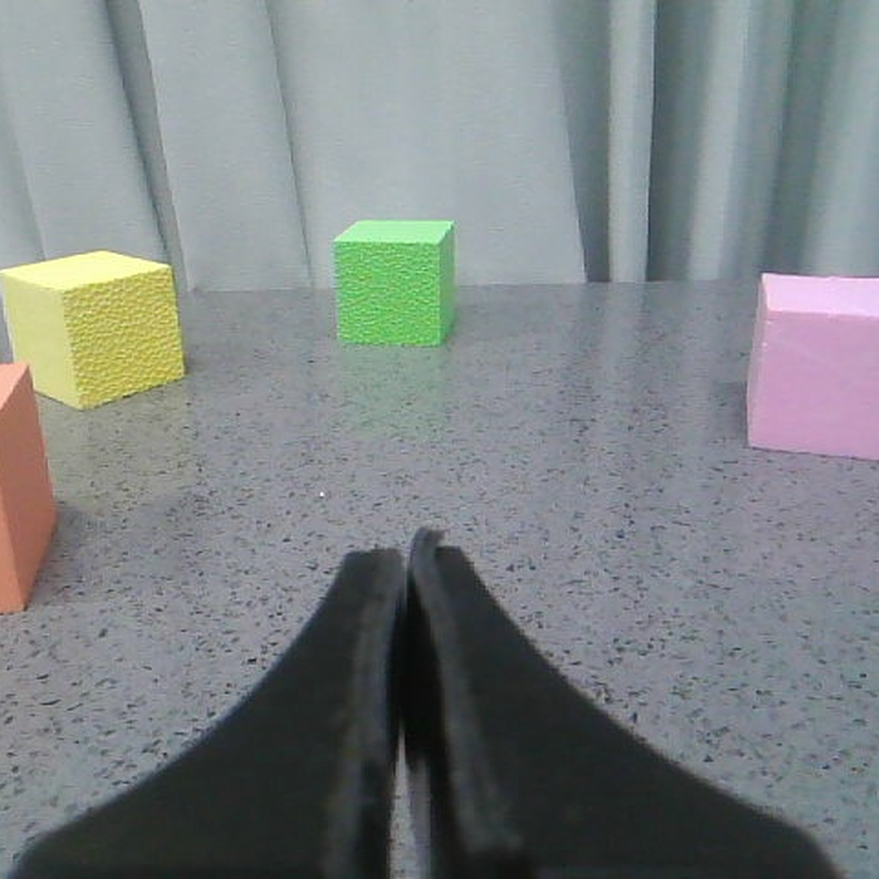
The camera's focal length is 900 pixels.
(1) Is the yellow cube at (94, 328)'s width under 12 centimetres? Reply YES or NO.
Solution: YES
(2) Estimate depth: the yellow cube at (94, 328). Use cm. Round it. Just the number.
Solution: 43
